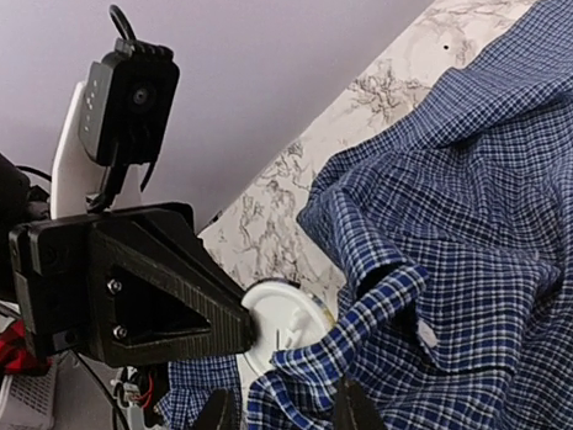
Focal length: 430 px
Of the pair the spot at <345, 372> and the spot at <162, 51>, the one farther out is the spot at <162, 51>.
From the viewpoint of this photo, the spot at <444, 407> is 12.9 cm away.
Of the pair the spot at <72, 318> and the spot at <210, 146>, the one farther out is the spot at <210, 146>.
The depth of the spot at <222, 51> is 53.5 cm.
